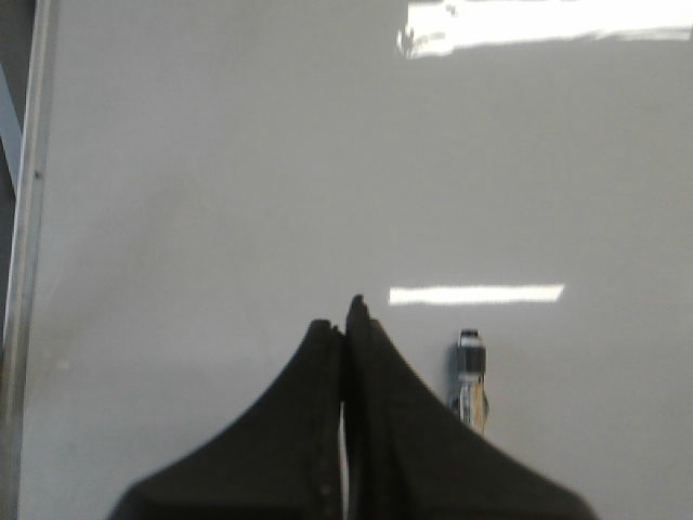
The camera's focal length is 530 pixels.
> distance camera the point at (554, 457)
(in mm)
approximately 420 millimeters
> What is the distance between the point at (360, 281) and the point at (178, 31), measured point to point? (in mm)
approximately 282 millimeters
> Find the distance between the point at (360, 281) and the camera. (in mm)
approximately 446 millimeters
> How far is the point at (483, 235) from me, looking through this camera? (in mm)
approximately 452 millimeters
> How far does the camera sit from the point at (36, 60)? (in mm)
approximately 483 millimeters
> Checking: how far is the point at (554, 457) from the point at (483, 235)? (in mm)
approximately 183 millimeters
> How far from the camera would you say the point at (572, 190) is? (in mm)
approximately 458 millimeters
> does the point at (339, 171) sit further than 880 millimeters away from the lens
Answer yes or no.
no
